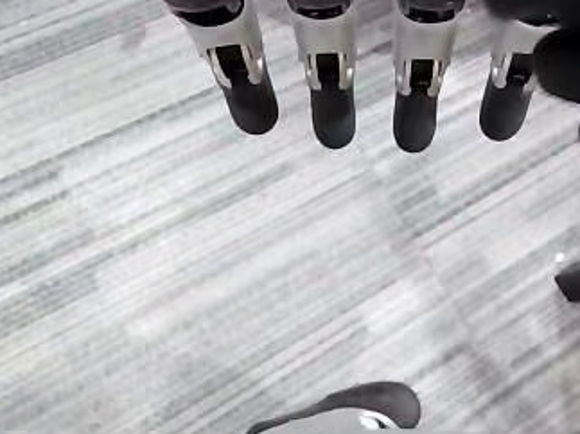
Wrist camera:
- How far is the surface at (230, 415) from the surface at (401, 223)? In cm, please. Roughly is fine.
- 29 cm.
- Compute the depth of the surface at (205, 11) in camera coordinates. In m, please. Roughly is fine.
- 0.12 m.
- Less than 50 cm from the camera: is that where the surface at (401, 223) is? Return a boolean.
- False
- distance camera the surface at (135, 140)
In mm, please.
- 673 mm.
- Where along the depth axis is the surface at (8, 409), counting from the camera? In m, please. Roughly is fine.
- 0.57 m.
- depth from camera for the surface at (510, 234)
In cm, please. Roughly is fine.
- 65 cm.
